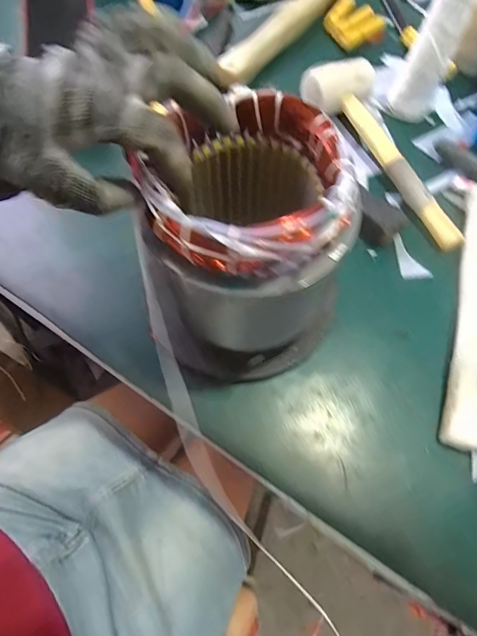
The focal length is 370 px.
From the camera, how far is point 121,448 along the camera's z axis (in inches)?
19.49

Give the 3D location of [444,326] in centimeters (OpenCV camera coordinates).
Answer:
(21.2, 0.9, 37.6)

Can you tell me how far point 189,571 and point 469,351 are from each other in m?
0.374

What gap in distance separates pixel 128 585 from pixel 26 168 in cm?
40.5

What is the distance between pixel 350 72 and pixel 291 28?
6.71 inches

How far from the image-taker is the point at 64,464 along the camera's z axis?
463 mm

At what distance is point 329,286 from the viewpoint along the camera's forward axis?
369 millimetres

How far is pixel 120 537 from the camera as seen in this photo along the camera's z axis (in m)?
0.414

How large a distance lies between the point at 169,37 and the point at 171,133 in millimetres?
56

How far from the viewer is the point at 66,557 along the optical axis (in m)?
0.399

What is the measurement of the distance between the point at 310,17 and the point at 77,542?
0.808 metres

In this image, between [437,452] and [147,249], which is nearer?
[147,249]

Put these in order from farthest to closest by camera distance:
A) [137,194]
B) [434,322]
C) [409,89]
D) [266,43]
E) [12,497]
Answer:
[266,43] → [409,89] → [12,497] → [434,322] → [137,194]

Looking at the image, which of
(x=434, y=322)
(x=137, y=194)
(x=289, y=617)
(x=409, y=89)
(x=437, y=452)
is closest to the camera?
(x=137, y=194)

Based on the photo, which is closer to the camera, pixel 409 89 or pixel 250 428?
pixel 250 428

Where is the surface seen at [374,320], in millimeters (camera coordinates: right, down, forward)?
(144, 3, 389)

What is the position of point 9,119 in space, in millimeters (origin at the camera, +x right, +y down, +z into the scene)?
(-113, -98, 191)

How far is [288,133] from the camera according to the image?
0.281 metres

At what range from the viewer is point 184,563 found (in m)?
0.412

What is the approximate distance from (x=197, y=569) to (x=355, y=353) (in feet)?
0.979

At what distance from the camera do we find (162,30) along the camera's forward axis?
0.207 m

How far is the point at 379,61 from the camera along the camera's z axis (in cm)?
57.4

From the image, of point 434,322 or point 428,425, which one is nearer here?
point 428,425
